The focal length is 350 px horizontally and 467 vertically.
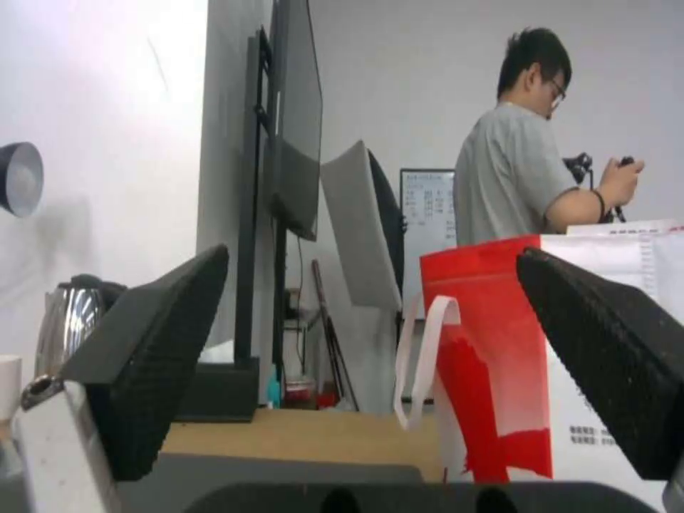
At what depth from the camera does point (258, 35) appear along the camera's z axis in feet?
3.362

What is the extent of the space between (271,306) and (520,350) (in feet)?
4.537

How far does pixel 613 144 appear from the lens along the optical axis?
306.9cm

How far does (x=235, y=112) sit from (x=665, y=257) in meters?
1.110

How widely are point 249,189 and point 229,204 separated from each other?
12.7 centimetres

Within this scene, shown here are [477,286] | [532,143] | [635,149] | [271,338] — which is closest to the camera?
[477,286]

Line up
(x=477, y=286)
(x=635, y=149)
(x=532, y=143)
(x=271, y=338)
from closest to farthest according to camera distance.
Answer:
(x=477, y=286) < (x=532, y=143) < (x=271, y=338) < (x=635, y=149)

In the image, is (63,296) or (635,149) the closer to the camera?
(63,296)

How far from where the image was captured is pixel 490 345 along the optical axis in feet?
1.074

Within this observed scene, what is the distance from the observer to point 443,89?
10.569 ft

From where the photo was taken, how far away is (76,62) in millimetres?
887

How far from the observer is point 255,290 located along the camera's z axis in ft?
4.695

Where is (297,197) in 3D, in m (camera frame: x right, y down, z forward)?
(-0.153, -0.143, 1.098)

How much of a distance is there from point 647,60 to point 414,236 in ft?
8.203

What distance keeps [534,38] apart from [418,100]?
2080mm

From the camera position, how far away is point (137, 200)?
2.879ft

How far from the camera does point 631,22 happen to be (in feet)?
10.246

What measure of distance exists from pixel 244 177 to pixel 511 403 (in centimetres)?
88.5

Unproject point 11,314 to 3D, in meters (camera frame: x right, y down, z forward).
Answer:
(-0.849, 0.108, 0.859)

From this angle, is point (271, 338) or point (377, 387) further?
point (377, 387)

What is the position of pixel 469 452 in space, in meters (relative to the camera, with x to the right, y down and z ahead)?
(0.126, 0.150, 0.352)

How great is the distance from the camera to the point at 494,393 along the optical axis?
0.325 metres
